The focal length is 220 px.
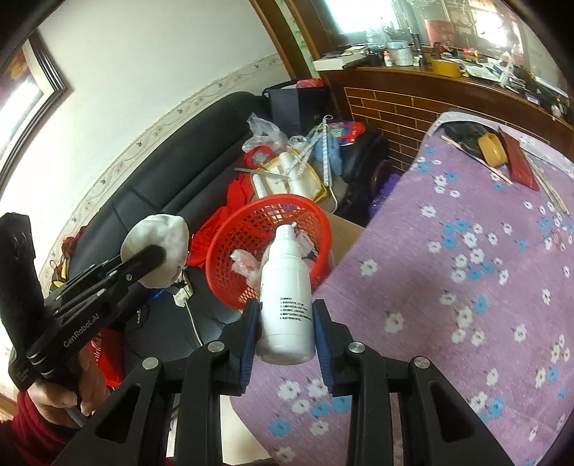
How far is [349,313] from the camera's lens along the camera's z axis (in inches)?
9.97

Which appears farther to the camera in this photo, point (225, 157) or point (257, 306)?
point (225, 157)

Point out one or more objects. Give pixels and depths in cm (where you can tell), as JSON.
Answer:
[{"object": "wad", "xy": [161, 233], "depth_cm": 16.4}, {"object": "white plastic bottle", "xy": [286, 287], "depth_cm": 11.3}, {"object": "purple flowered cloth", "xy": [466, 269], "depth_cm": 21.4}, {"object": "red mesh basket", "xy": [251, 222]}]

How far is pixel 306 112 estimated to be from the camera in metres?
0.934

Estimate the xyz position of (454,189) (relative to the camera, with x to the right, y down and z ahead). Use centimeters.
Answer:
(29.5, -10.1, 28.4)

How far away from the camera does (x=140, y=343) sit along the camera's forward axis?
81.7 centimetres

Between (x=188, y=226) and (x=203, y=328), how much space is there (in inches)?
20.10

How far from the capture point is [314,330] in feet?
0.339

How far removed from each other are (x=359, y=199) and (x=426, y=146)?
0.511 m

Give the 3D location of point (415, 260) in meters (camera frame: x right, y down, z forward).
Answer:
(0.177, 0.017, 0.256)

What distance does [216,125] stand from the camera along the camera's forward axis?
3.191 feet

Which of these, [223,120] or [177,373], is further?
[223,120]

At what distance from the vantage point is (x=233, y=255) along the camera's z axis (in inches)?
14.92

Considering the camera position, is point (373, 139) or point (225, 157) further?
point (225, 157)

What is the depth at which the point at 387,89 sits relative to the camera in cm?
66.4

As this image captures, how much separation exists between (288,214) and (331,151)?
0.607 metres

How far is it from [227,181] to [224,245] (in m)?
0.758

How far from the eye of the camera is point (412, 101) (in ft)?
2.016
